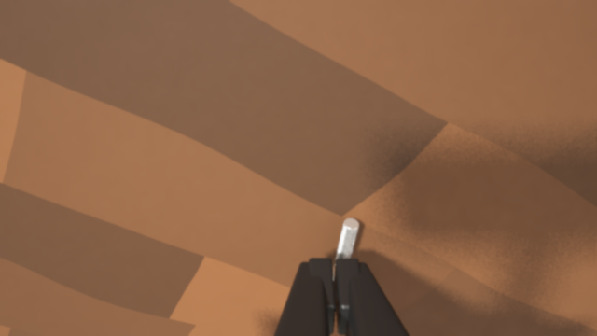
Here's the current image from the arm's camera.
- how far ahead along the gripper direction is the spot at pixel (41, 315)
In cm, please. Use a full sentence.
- Along the gripper's pointing direction, the spot at pixel (41, 315) lies ahead of the fingertips by 1.8cm.
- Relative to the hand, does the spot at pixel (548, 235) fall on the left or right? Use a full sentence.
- To line up with the spot at pixel (548, 235), the gripper must shift right.
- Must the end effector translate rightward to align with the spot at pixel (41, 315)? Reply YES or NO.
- NO
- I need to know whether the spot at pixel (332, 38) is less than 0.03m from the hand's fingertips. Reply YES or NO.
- NO
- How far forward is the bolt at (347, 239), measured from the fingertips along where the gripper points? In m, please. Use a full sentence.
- In the gripper's forward direction, the gap from the tips to the bolt at (347, 239) measures 0.008m.
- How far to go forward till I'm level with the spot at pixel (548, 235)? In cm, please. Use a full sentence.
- Counting only the direction the gripper points, the spot at pixel (548, 235) is ahead of the jaw tips by 1.4cm.
